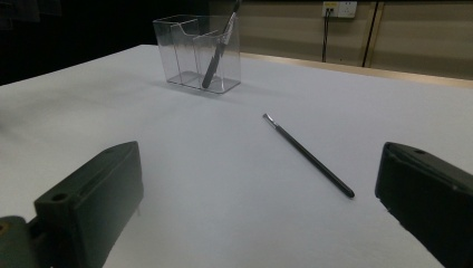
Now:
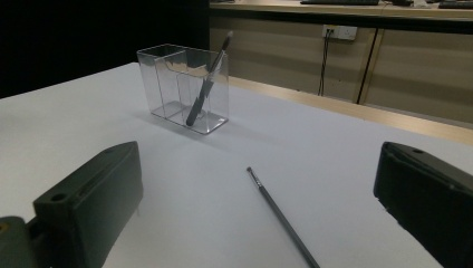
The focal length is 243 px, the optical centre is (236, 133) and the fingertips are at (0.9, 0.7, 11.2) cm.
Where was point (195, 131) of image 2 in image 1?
[211, 91]
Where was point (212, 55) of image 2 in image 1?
[223, 20]
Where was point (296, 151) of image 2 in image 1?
[307, 101]
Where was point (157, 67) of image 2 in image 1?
[173, 34]
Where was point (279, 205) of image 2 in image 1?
[295, 139]
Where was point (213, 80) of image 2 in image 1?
[226, 43]
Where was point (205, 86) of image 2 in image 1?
[219, 47]
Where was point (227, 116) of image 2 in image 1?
[239, 80]
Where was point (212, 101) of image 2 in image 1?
[225, 68]
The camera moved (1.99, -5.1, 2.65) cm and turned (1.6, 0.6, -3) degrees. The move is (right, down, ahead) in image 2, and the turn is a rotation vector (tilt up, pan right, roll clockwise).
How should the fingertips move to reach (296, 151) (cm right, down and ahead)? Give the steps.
In image 1: (307, 101)
Lens distortion: small
Corrected for the turn = (307, 101) rotated by (-1.6, -0.6, 3) degrees = (305, 112)
Shift in y = 112 − 151 = -39 px
Pixels from centre = 112 − 133 = -21 px
Depth = (focal length × move down − pixels from centre × move ahead) ÷ shift = (243 × (-5.1) − (-21) × 2.65) ÷ (-39) = (-1239.3 − (-55.65)) ÷ (-39) = -1183.65 ÷ (-39) = 30.4 cm
Right of the camera = (x − centre x) × depth ÷ focal length = (296 − 236) × 30.4 ÷ 243 = 7.5 cm
Down from the camera = (y − centre y) × depth ÷ focal length = (151 − 133) × 30.4 ÷ 243 = 2.3 cm
Offset = (right, down, depth) − fingertips = (7.5, 2.3, 30.4) − (0.9, 0.7, 11.2) = (6.6, 1.6, 19.2) cm
Would closing now pinch that exact spot? no
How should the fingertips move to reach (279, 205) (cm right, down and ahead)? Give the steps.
In image 1: (295, 139)
Lens distortion: small
Corrected for the turn = (295, 139) rotated by (-1.6, -0.6, 3) degrees = (292, 149)
Shift in y = 149 − 205 = -56 px
Pixels from centre = 149 − 133 = 16 px
Depth = (focal length × move down − pixels from centre × move ahead) ÷ shift = (243 × (-5.1) − 16 × 2.65) ÷ (-56) = (-1239.3 − 42.4) ÷ (-56) = -1281.7 ÷ (-56) = 22.9 cm
Right of the camera = (x − centre x) × depth ÷ focal length = (279 − 236) × 22.9 ÷ 243 = 4.1 cm
Down from the camera = (y − centre y) × depth ÷ focal length = (205 − 133) × 22.9 ÷ 243 = 6.8 cm
Offset = (right, down, depth) − fingertips = (4.1, 6.8, 22.9) − (0.9, 0.7, 11.2) = (3.2, 6.1, 11.7) cm
Would closing now pinch that exact spot? no
